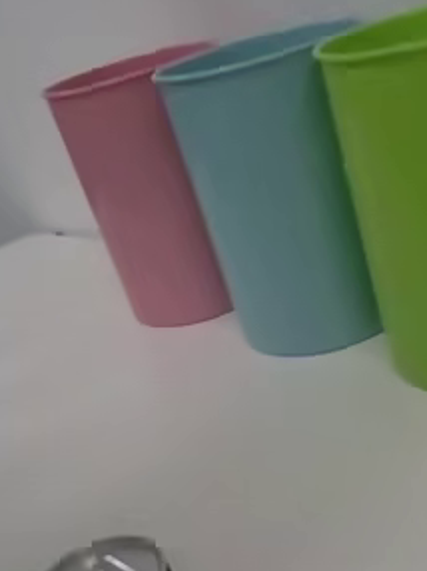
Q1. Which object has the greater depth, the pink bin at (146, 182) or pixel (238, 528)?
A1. pink bin at (146, 182)

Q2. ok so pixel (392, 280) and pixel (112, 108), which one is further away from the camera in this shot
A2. pixel (112, 108)

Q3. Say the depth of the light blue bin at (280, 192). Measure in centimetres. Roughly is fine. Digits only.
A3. 58

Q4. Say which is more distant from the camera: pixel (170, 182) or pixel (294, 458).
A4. pixel (170, 182)

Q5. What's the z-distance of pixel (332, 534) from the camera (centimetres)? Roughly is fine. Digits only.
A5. 42

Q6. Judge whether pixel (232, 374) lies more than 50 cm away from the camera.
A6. Yes

